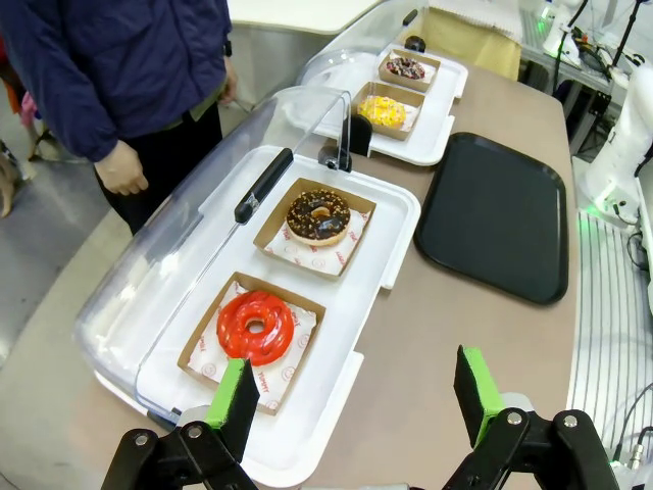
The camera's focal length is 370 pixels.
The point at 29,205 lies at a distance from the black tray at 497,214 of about 240 centimetres.
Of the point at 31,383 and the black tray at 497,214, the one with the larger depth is the point at 31,383.
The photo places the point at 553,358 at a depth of 44 centimetres.
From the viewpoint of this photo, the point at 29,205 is 172 centimetres away.
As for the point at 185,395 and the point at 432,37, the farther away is the point at 432,37.
